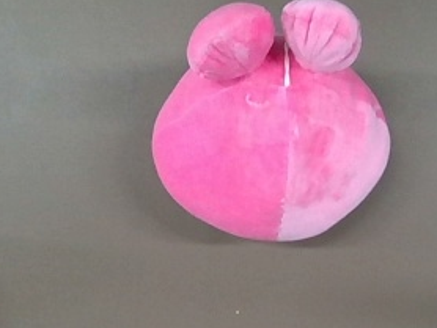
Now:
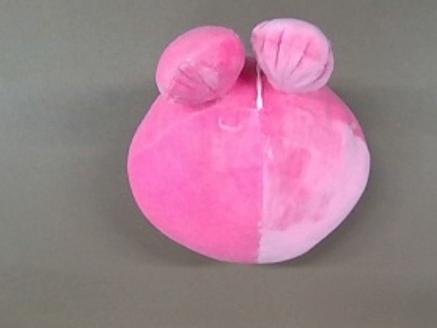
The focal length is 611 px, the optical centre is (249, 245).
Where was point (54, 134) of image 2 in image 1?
[78, 110]
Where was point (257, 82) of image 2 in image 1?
[284, 60]
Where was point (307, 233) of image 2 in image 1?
[328, 211]
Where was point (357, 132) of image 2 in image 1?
[379, 114]
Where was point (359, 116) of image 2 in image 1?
[380, 99]
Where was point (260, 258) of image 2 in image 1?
[280, 235]
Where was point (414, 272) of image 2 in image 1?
[428, 255]
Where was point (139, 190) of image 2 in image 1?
[163, 166]
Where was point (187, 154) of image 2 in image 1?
[214, 130]
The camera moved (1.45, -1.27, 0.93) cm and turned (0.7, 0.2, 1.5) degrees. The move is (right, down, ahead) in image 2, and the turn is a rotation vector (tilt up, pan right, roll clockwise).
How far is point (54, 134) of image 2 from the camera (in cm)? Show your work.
In image 1: (78, 110)
Lens distortion: small
Corrected for the turn = (78, 110) rotated by (-0.7, -0.2, -1.5) degrees = (73, 122)
Parallax in x = 73 - 54 = 19 px
Pixels from centre = 73 - 249 = -176 px
Depth = (focal length * move right - pixels from centre * move ahead) / parallax = (611 * 1.45 - (-176) * 0.93) / 19 = (885.95 - (-163.68)) / 19 = 1049.63 / 19 = 55.2 cm
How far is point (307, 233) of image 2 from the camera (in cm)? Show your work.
In image 1: (328, 211)
Lens distortion: small
Corrected for the turn = (328, 211) rotated by (-0.7, -0.2, -1.5) degrees = (325, 216)
Parallax in x = 325 - 307 = 18 px
Pixels from centre = 325 - 249 = 76 px
Depth = (focal length * move right - pixels from centre * move ahead) / parallax = (611 * 1.45 - 76 * 0.93) / 18 = (885.95 - 70.68) / 18 = 815.27 / 18 = 45.3 cm
